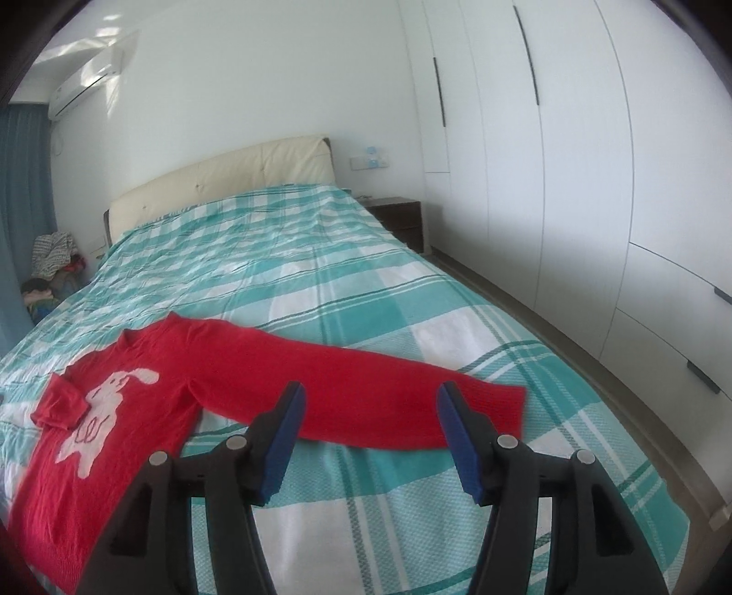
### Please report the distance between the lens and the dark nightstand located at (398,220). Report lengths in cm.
Around 155.2 centimetres.

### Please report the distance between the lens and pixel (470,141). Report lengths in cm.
Around 114.4 centimetres.

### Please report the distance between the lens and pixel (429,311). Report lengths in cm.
Around 32.6 centimetres.

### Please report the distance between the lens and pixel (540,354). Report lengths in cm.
Around 23.9 centimetres.

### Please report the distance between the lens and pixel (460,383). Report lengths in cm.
Around 23.6 centimetres.

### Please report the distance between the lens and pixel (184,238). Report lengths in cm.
Around 119.2 centimetres.

